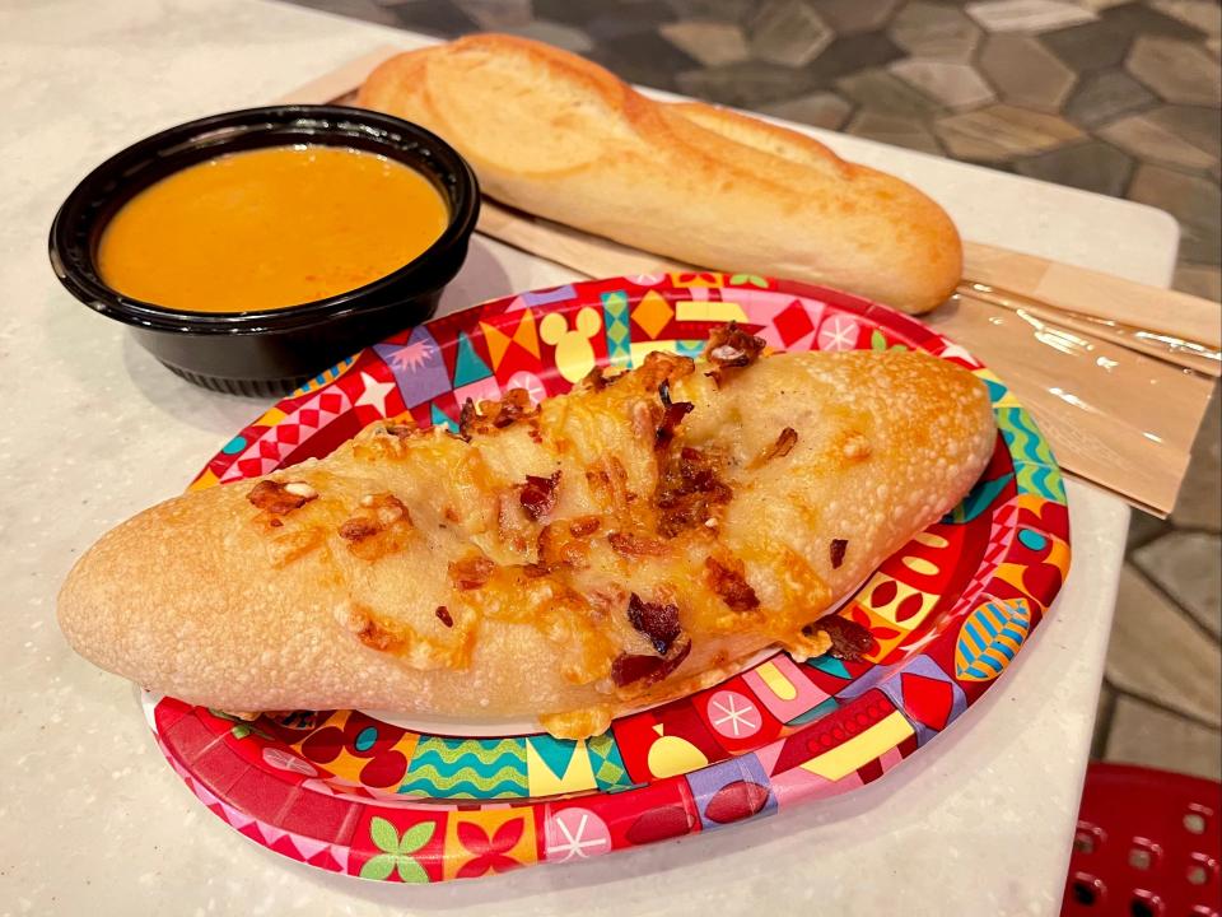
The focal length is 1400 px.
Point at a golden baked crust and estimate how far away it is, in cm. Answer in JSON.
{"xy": [542, 541], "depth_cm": 36.6}
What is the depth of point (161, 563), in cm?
34.8
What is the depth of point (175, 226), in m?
0.474
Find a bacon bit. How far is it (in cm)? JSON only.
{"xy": [688, 492], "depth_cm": 37.8}
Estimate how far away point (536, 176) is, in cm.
52.1
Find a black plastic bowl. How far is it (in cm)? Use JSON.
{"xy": [287, 327], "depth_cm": 41.4}
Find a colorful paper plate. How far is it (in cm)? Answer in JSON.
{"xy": [681, 739], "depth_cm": 35.6}
